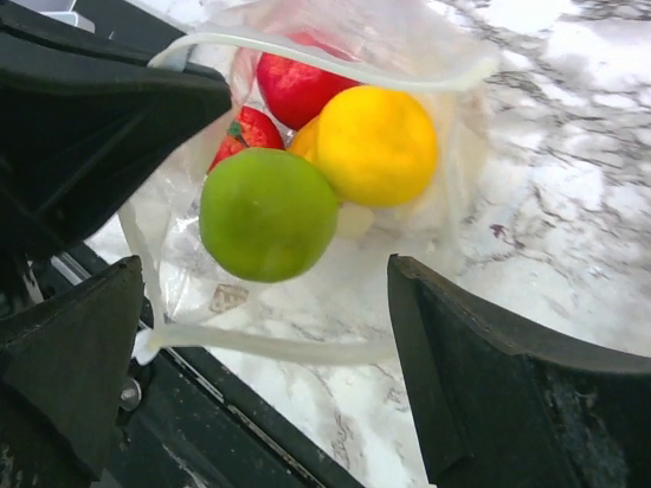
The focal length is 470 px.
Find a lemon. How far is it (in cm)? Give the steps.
Location: (376, 146)
Edge pixels: (327, 102), (424, 192)
Apparent size = √((424 − 327)² + (192 − 102)²) = 132 px
Real size ≈ 7.1 cm
Distance from the camera = focal length × real size ÷ apparent size = 470 × 7.1 ÷ 132 = 25.3 cm
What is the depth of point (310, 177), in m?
0.230
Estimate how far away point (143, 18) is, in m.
0.449
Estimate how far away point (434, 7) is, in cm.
35.3
